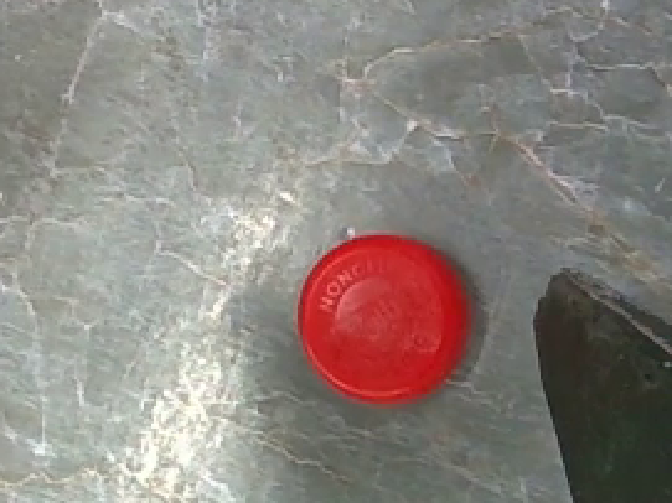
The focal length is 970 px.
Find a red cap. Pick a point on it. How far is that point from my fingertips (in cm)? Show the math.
Where the fingertips would meet: at (264, 294), depth ≈ 14.9 cm
Red cap: at (383, 320), depth ≈ 17.9 cm
Ahead = object depth - fingertip depth = 17.9 - 14.9 = 3.0 cm
Right of the fingertips ≈ 2.1 cm
Down from the fingertips ≈ 0.8 cm
Total distance = sqrt(ahead^2 + right^2 + down^2) = sqrt(3.0^2 + 2.1^2 + 0.8^2) = 3.7 cm
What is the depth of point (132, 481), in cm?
20.2
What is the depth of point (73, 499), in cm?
20.5
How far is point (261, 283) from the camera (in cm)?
19.9
